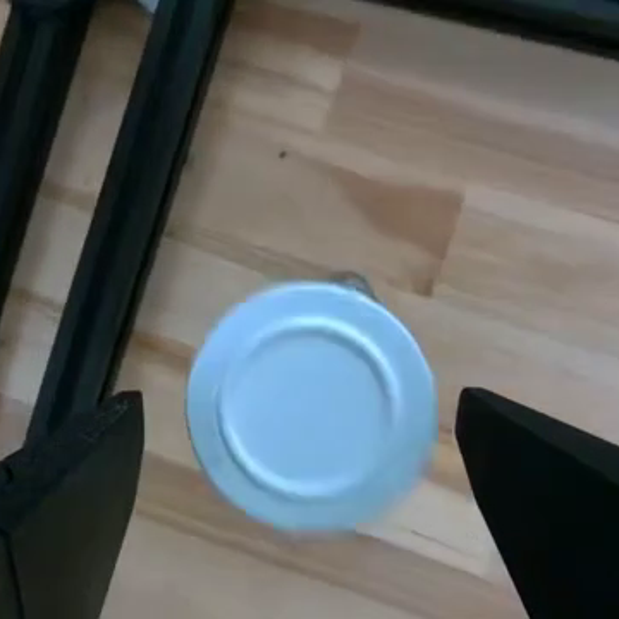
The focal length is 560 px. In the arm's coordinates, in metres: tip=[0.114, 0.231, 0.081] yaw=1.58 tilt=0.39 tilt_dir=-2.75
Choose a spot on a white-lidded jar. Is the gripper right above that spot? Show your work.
White-lidded jar: pixel (310, 408)
Spot straight below the gripper: (302, 411)
Offset right in the image: about 0.003 m
Offset up in the image: about 0.002 m
Image right, in the arm's axes = (cos(yaw), sin(yaw)) = (cos(1.58), sin(1.58)) = (-0.009, 1.000)
Image up, in the arm's axes = (-sin(yaw), cos(yaw)) = (-1.000, -0.009)
Move = offset right * image right + offset up * image up = 0.003 * (-0.009, 1.000) + 0.002 * (-1.000, -0.009) = (-0.002, 0.003) m
Target = tip + move = (0.114, 0.231) + (-0.002, 0.003) = (0.112, 0.234) m
Distance to move = sqrt((-0.002)^2 + 0.003^2) = 0.004 m
Lined up (within 0.02 m)? 0.004 < 0.02, so yes
